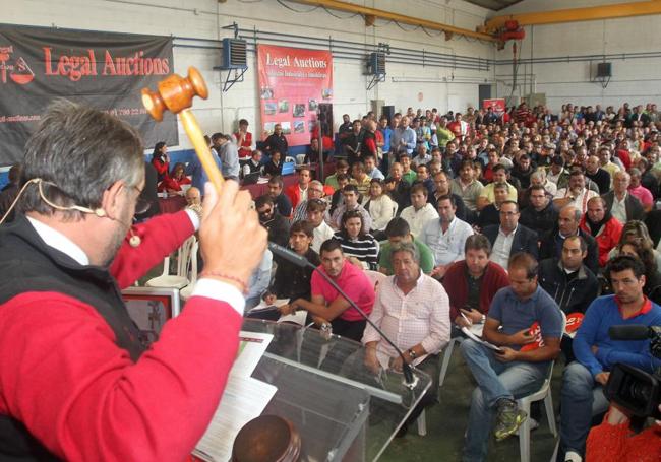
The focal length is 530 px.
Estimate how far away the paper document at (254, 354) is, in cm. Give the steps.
Edge pixels: (257, 332), (245, 377)
True size ≈ 12.5 cm
Size in pixels = √((257 − 245)² + (377 − 332)²) = 47 px
Depth = focal length × true size ÷ size in pixels = 530 × 12.5 ÷ 47 = 141.0 cm
